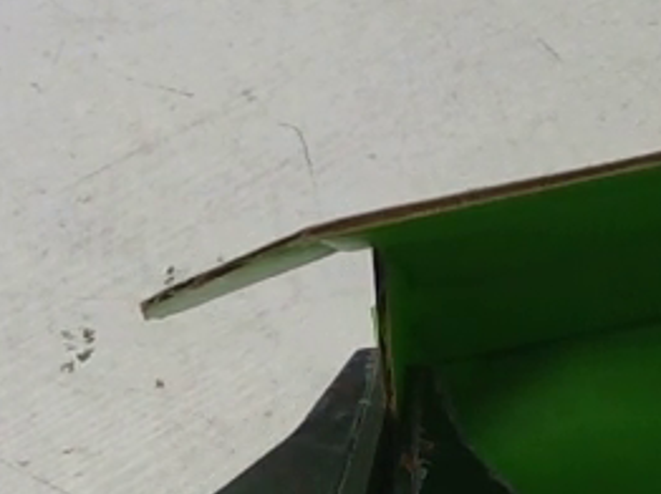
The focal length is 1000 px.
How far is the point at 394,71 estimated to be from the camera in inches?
10.18

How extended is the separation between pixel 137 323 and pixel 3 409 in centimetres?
3.4

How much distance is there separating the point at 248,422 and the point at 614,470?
0.075m

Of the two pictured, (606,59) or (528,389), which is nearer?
(528,389)

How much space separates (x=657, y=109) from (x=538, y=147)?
0.030 m

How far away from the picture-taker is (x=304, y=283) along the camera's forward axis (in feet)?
0.739

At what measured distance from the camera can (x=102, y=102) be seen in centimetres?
27.6

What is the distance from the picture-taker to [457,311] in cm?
17.5

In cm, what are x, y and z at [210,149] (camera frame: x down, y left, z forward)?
(-2.5, 3.0, 25.7)

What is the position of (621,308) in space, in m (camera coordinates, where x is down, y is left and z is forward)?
(0.012, -0.057, 0.188)

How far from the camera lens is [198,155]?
0.842ft

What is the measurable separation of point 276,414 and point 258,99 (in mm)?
93

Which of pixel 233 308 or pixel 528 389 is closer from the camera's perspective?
pixel 528 389

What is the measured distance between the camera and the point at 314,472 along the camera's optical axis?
3.82 inches

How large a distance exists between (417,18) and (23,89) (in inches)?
4.39

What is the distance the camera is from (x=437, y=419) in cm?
11.3

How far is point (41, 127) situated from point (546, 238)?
174 millimetres

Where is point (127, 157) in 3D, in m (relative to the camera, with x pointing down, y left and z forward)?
(-0.023, 0.051, 0.262)

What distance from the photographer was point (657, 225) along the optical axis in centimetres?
15.2

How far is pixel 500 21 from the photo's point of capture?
0.262m

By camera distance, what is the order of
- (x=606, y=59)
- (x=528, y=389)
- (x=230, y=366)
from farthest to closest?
(x=606, y=59), (x=230, y=366), (x=528, y=389)

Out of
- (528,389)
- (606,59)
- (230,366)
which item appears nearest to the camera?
(528,389)

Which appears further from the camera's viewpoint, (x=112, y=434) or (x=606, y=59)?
(x=606, y=59)
